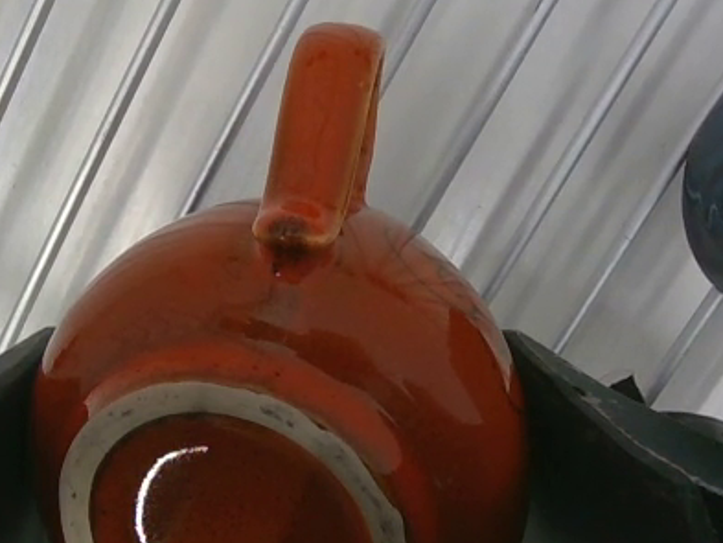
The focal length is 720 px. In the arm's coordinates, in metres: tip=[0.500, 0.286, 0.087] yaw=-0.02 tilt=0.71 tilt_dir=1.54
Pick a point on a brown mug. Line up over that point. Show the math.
Brown mug: at (280, 404)
Going straight down, the gripper lands at: (285, 343)
Error right in the picture ≈ 0.000 m
Error up in the picture ≈ 0.011 m, ignoring height (the point only appears below the landing spot because of the viewpoint)
Picture right, in the arm's axes = (cos(yaw), sin(yaw)) = (cos(-0.02), sin(-0.02)) = (1.000, -0.020)
Picture up, in the arm's axes = (-sin(yaw), cos(yaw)) = (0.020, 1.000)
Move = error right · picture right + error up · picture up = 0.000 · (1.000, -0.020) + 0.011 · (0.020, 1.000) = (0.000, 0.011) m
Goal = tip + move = (0.500, 0.286) + (0.000, 0.011) = (0.500, 0.297) m
Length of the move = √(0.000² + 0.011²) = 0.011 m
Already lined up (within 0.02 m)? 0.011 < 0.02, so yes
